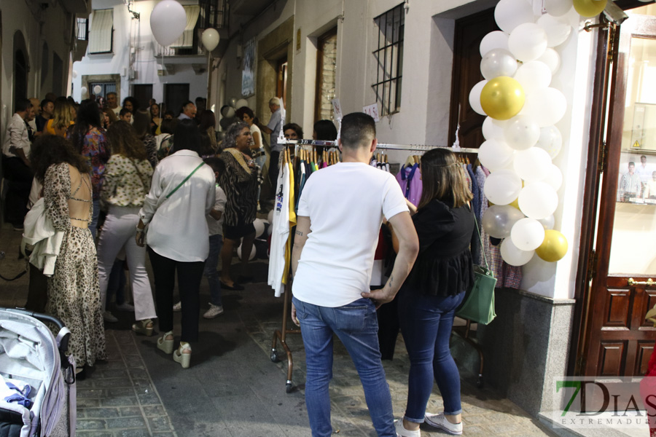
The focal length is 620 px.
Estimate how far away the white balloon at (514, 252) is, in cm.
405.5
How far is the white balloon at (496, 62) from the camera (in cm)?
402.3
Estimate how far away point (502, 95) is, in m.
3.842
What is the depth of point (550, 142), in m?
3.947
